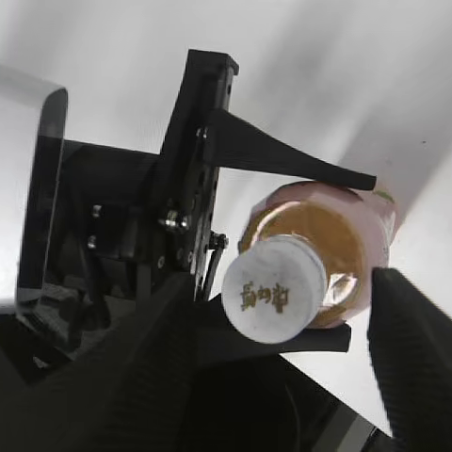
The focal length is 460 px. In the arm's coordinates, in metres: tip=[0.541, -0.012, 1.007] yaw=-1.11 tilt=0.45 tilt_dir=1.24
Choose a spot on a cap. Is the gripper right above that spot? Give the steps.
Cap: pixel (273, 298)
Going straight down, the gripper lands at: (297, 291)
Gap right in the picture ≈ -0.007 m
Gap up in the picture ≈ -0.003 m
Picture right, in the arm's axes = (cos(yaw), sin(yaw)) = (cos(-1.11), sin(-1.11)) = (0.445, -0.896)
Picture up, in the arm's axes = (-sin(yaw), cos(yaw)) = (0.896, 0.445)
Move = gap right * picture right + gap up * picture up = -0.007 * (0.445, -0.896) + (-0.003) * (0.896, 0.445) = (-0.006, 0.005) m
Goal = tip + move = (0.541, -0.012) + (-0.006, 0.005) = (0.535, -0.007) m
Length of the move = sqrt((-0.006)^2 + 0.005^2) = 0.008 m
Lined up (within 0.02 m)? 0.008 < 0.02, so yes
